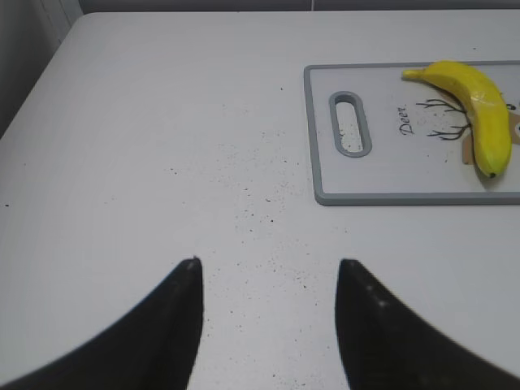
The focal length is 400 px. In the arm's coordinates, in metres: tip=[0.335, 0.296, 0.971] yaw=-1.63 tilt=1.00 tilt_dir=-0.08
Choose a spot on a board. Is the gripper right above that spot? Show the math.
Board: pixel (382, 197)
Spot straight below the gripper: below the picture
Error right in the picture ≈ 0.123 m
Error up in the picture ≈ 0.184 m
Picture right, in the arm's axes = (cos(yaw), sin(yaw)) = (cos(-1.63), sin(-1.63)) = (-0.059, -0.998)
Picture up, in the arm's axes = (-sin(yaw), cos(yaw)) = (0.998, -0.059)
Move = error right × picture right + error up × picture up = 0.123 × (-0.059, -0.998) + 0.184 × (0.998, -0.059) = (0.176, -0.134) m
Goal = tip + move = (0.335, 0.296) + (0.176, -0.134) = (0.511, 0.162) m
Length of the move = √(0.176² + (-0.134)²) = 0.221 m
Lined up (within 0.02 m)? 0.221 ≥ 0.02, so no
